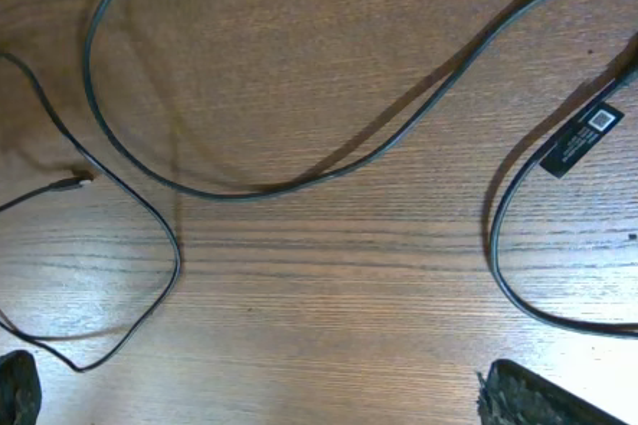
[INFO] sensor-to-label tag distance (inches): 8.1
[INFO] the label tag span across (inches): 0.6
